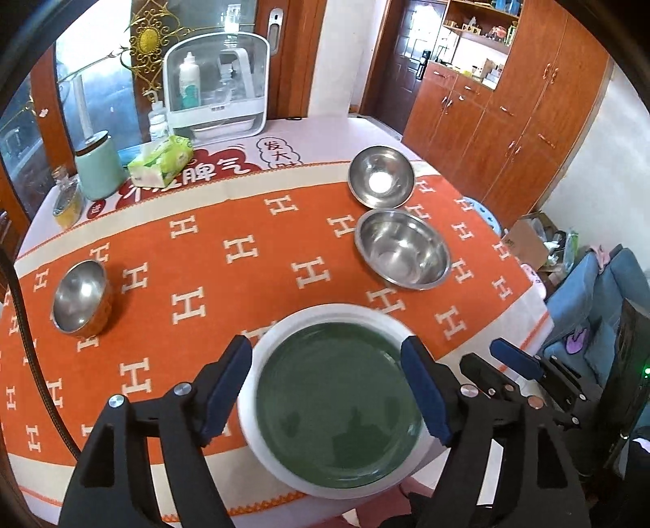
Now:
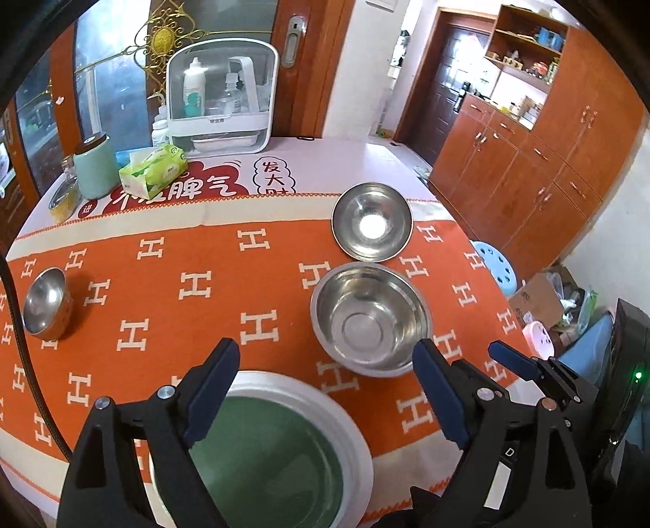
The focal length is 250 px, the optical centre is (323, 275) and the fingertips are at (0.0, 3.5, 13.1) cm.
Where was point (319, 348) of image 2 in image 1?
[365, 280]
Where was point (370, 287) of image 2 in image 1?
[394, 228]
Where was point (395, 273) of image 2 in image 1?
[411, 215]
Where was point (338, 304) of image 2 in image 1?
[373, 243]
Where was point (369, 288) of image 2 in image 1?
[392, 229]
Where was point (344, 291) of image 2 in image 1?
[376, 232]
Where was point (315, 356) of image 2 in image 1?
[364, 287]
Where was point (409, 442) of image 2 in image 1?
[453, 347]
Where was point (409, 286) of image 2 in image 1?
[424, 224]
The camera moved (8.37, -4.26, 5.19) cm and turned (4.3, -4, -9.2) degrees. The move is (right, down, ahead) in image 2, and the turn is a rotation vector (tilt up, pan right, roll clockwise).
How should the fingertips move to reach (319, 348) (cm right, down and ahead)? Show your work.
Same point in image 1: (365, 280)
Lens distortion: small
Without the rotation = (365, 280) rotated by (-4.3, 4, 9.2) degrees = (381, 307)
Parallax in x = 381 - 319 = 62 px
Pixels from centre = 381 - 323 = 58 px
Depth = (focal length · move right - pixels from centre · move ahead) / parallax = (250 · 8.37 - 58 · 5.19) / 62 = (2092.5 - 301.02) / 62 = 1791.48 / 62 = 28.9 cm
Right of the camera ≈ -0.5 cm
Down from the camera ≈ 8.6 cm
From the fingertips = (right, down, depth) - fingertips = (-0.5, 8.6, 28.9) - (0.0, 3.5, 13.1) = (-0.5, 5.1, 15.8) cm
If I closed now, would that point be between the fingertips? no
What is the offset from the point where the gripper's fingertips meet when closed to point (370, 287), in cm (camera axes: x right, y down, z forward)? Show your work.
Same point in image 1: (394, 228)
Lens distortion: small
Without the rotation = (394, 228) rotated by (-4.3, 4, 9.2) degrees = (418, 260)
Parallax in x = 418 - 370 = 48 px
Pixels from centre = 418 - 323 = 95 px
Depth = (focal length · move right - pixels from centre · move ahead) / parallax = (250 · 8.37 - 95 · 5.19) / 48 = (2092.5 - 493.05) / 48 = 1599.45 / 48 = 33.3 cm
Right of the camera = (x - centre x) · depth / focal length = (370 - 323) · 33.3 / 250 = 6.3 cm
Down from the camera = (y - centre y) · depth / focal length = (287 - 275) · 33.3 / 250 = 1.6 cm
From the fingertips = (right, down, depth) - fingertips = (6.3, 1.6, 33.3) - (0.0, 3.5, 13.1) = (6.3, -1.9, 20.2) cm
If I closed now, would that point be between the fingertips? no
